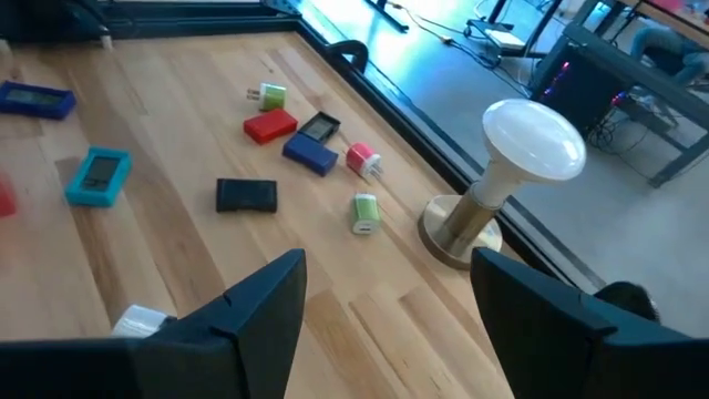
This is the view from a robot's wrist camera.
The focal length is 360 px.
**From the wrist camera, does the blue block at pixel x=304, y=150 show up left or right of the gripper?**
Left.

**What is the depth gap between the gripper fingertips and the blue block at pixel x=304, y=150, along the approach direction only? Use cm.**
34.0 centimeters.

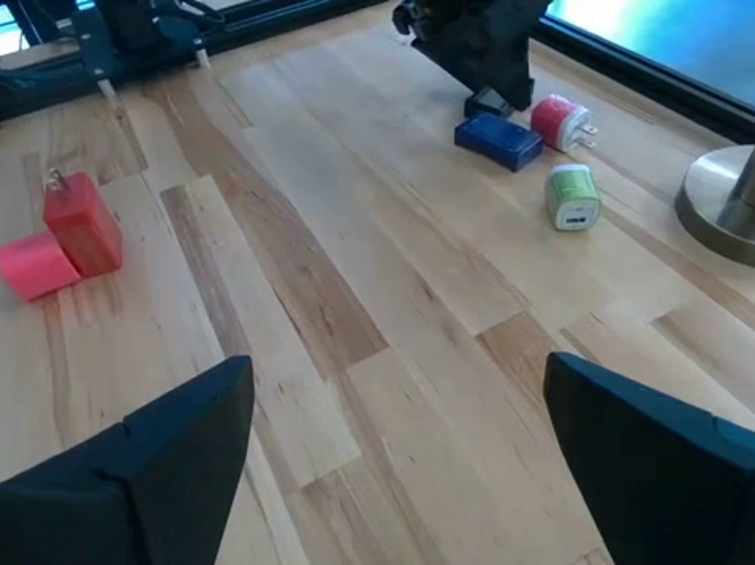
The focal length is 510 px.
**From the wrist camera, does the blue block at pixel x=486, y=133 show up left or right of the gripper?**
Right.

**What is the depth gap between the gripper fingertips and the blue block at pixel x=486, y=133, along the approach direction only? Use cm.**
32.2 centimeters.

